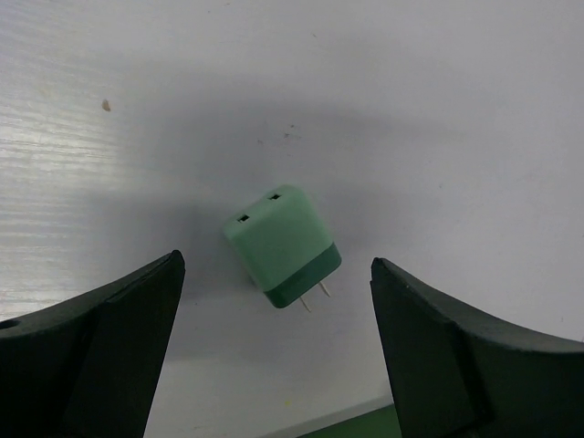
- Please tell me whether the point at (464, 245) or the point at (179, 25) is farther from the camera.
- the point at (464, 245)
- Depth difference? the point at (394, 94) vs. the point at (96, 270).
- around 3.7 centimeters
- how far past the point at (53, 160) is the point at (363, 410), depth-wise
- around 8.6 centimeters
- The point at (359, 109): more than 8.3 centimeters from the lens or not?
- yes
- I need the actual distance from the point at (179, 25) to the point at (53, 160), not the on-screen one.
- around 7.6 centimeters
